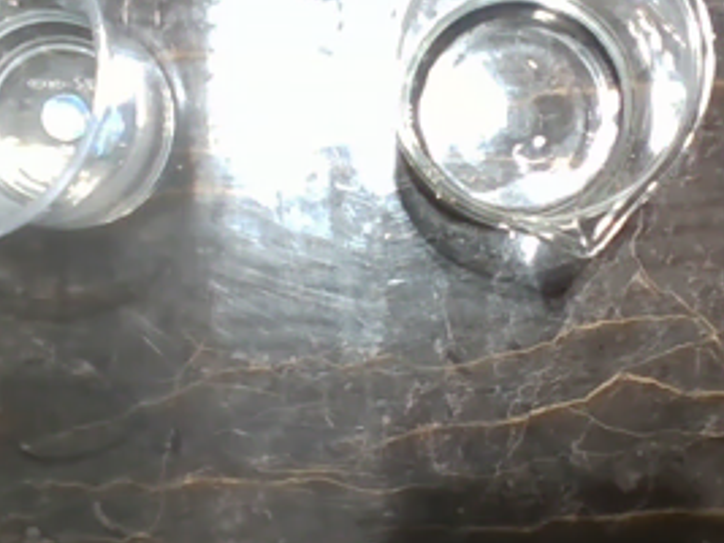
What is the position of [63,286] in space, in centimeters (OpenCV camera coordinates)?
(-10.3, 0.5, 42.8)

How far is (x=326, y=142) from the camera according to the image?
0.425 metres

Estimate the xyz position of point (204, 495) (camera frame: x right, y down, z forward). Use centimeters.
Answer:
(-5.5, 7.8, 42.8)

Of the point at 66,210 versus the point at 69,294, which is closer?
the point at 66,210

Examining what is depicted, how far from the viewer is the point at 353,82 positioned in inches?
16.70

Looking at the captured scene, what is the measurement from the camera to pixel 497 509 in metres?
0.424

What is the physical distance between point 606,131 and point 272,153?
0.115 meters

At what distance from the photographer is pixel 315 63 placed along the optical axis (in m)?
0.424

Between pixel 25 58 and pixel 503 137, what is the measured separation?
0.530 feet

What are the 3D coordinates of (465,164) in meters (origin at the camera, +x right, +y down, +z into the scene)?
(0.035, -0.037, 0.419)

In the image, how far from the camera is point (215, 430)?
1.401 feet

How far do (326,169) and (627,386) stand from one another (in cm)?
12.9

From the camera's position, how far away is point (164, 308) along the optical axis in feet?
1.401

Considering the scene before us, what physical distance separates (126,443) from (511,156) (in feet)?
0.545

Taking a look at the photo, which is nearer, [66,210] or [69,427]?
[66,210]

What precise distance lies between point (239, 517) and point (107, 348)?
0.244 ft

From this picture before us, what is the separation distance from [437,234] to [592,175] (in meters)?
0.056

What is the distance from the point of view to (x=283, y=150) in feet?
1.395

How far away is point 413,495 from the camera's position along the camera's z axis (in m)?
0.425

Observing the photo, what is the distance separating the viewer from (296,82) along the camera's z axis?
425 mm
